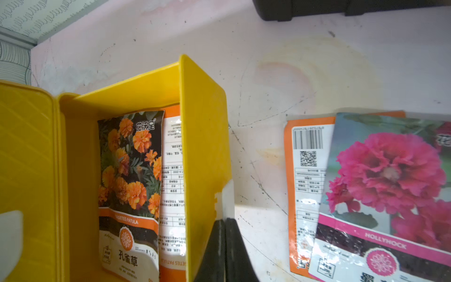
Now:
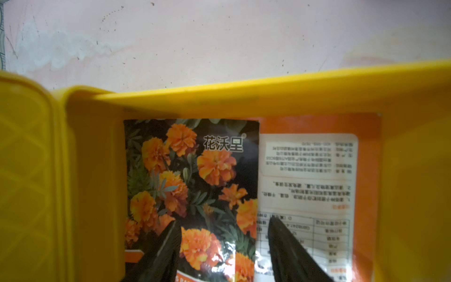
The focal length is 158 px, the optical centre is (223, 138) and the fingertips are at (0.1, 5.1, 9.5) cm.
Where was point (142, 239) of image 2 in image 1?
[108, 198]
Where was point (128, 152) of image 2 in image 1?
[101, 141]
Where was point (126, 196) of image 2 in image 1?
[100, 171]
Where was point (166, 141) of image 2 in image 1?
[119, 130]
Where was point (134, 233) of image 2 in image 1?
[104, 196]
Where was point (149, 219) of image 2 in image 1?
[112, 183]
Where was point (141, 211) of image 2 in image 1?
[108, 180]
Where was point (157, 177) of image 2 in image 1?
[114, 154]
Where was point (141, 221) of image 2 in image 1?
[108, 187]
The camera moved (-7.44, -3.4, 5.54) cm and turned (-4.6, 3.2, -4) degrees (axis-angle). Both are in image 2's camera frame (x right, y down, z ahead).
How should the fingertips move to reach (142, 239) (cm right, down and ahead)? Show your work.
Same point in image 1: (108, 198)
Lens distortion: small
With the camera's turn undone = (108, 198) rotated by (4.6, -3.2, 4) degrees = (93, 178)
Disparity in y = 178 - 239 = -61 px
Pixels from centre = 178 - 138 = 40 px
Depth = (focal length * move down - pixels from centre * move ahead) / disparity = (158 * (-3.4) - 40 * 5.54) / (-61) = (-537.2 - 221.6) / (-61) = -758.8 / (-61) = 12.4 cm
Right of the camera: about -6.4 cm
Down from the camera: about 7.4 cm
Offset = (right, down, depth) - fingertips = (-6.4, 7.4, 12.4) - (0.1, 5.1, 9.5) = (-6.5, 2.3, 2.9) cm
Between the fingers? no
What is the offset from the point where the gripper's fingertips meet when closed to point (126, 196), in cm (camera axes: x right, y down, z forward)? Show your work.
Same point in image 1: (100, 171)
Lens distortion: small
With the camera's turn undone = (100, 171) rotated by (4.6, -3.2, 4) degrees = (85, 150)
Disparity in y = 150 - 196 = -46 px
Pixels from centre = 150 - 138 = 12 px
Depth = (focal length * move down - pixels from centre * move ahead) / disparity = (158 * (-3.4) - 12 * 5.54) / (-46) = (-537.2 - 66.48) / (-46) = -603.68 / (-46) = 13.1 cm
Right of the camera: about -8.0 cm
Down from the camera: about 4.5 cm
Offset = (right, down, depth) - fingertips = (-8.0, 4.5, 13.1) - (0.1, 5.1, 9.5) = (-8.1, -0.6, 3.6) cm
Between the fingers? no
